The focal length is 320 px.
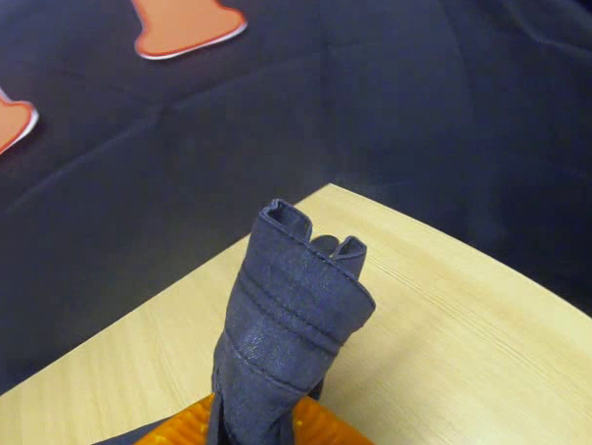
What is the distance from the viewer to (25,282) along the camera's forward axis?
36.4cm

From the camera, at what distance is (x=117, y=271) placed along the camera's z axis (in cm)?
45.9

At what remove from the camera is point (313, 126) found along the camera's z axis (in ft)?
1.840

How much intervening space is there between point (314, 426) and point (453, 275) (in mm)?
364

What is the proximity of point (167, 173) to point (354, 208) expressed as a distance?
338 mm

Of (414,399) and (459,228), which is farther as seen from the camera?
(459,228)

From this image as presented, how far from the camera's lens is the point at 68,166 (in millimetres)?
343

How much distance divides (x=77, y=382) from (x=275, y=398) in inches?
19.97

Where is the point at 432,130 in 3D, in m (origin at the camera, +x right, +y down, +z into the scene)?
(0.307, -0.236, 0.625)

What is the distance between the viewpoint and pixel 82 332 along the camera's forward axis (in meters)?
0.462

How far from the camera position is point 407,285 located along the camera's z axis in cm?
39.7

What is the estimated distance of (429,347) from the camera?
0.308m

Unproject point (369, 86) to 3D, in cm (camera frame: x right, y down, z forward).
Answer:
(16.0, -31.8, 58.3)

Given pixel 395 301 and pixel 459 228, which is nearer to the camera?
pixel 395 301

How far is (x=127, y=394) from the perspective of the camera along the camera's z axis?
1.106 ft

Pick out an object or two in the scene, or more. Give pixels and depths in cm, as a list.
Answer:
- waist (291,316): 9.9 cm

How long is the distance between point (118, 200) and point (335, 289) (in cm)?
42.0

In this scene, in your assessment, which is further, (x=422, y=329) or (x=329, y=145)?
(x=329, y=145)
